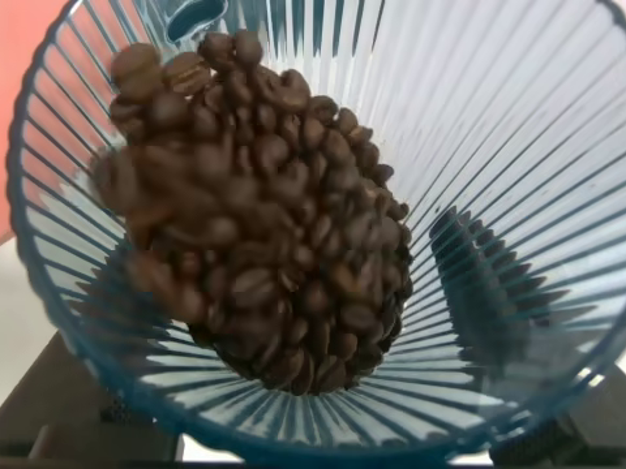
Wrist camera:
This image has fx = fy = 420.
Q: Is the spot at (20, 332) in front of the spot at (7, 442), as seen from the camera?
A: nope
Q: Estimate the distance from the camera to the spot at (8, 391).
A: 17.9 cm, roughly.
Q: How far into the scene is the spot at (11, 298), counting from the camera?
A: It's roughly 17.6 cm from the lens.
